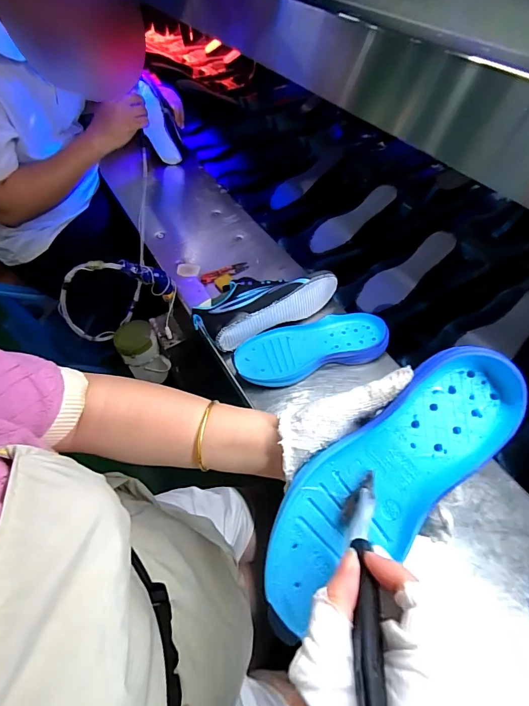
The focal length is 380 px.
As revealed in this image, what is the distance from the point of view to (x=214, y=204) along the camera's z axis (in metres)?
0.890

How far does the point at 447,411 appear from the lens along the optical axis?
32.0cm

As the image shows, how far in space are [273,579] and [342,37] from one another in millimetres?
560

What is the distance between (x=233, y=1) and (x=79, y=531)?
0.732 m

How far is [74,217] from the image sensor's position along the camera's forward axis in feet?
3.129

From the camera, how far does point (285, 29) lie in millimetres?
475

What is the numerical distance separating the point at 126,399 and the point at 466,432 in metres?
0.289

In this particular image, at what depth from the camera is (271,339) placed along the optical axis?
2.114 ft

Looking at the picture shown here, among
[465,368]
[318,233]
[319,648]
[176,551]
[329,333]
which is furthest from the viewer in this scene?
[318,233]

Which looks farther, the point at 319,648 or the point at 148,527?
the point at 148,527

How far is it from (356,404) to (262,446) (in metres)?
0.088

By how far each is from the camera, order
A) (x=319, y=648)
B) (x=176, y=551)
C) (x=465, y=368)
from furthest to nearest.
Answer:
(x=176, y=551) → (x=465, y=368) → (x=319, y=648)

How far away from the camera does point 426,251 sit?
29.40 inches

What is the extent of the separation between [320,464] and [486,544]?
0.312 meters

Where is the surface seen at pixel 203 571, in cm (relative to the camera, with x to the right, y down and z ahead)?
(-6.2, 21.6, 42.7)

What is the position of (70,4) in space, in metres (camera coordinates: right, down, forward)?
(-0.395, -0.718, 0.697)

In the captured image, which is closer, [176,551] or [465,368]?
[465,368]

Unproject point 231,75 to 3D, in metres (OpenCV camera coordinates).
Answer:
(-0.138, -1.186, 1.483)

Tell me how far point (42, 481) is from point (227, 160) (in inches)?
40.38

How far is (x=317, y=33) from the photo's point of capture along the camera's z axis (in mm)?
439

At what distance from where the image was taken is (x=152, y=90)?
796 millimetres

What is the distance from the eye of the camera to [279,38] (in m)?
0.497

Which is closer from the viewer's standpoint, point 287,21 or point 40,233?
point 287,21
